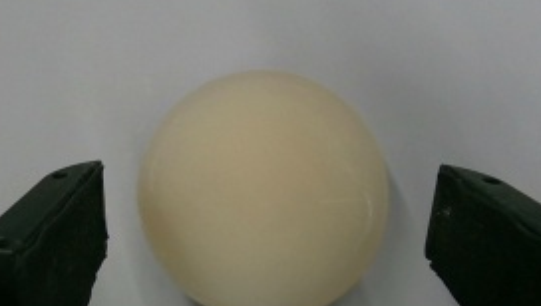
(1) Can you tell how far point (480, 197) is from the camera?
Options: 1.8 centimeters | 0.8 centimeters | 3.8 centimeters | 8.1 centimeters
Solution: 8.1 centimeters
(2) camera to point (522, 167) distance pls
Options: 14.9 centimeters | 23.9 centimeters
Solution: 14.9 centimeters
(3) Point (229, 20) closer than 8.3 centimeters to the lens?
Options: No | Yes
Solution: No
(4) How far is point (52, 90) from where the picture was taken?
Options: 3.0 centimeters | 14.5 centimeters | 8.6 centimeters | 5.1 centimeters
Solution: 14.5 centimeters
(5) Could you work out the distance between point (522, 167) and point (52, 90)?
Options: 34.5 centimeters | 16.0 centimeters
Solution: 16.0 centimeters
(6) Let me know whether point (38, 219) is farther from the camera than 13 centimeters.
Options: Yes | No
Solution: No
